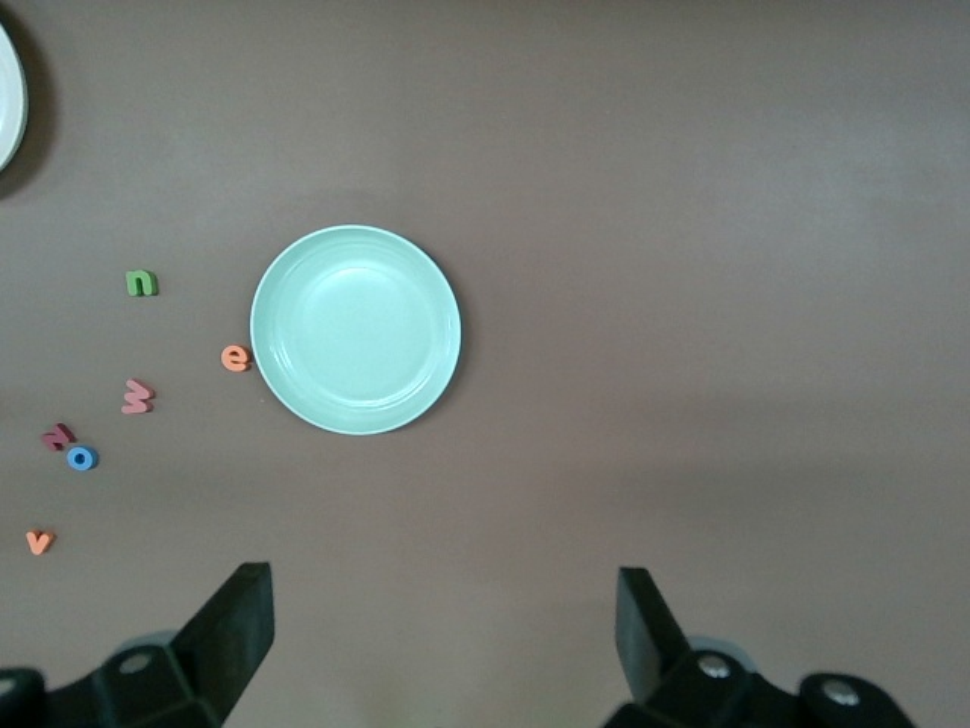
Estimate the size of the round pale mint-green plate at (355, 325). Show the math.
Real size ≈ 19.8 cm
Edge pixels: (260, 282), (450, 377)
Apparent size = √((450 - 260)² + (377 - 282)²) = 212 px
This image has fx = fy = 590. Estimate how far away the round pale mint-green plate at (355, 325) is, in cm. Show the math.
Distance = focal length · real size / apparent size = 590 · 19.8 / 212 = 55.1 cm
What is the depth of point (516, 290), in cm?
57.2
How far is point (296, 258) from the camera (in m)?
0.550
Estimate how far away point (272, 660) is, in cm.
64.1
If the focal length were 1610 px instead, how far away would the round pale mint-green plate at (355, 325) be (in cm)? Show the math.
Distance = focal length · real size / apparent size = 1610 · 19.8 / 212 = 150.4 cm
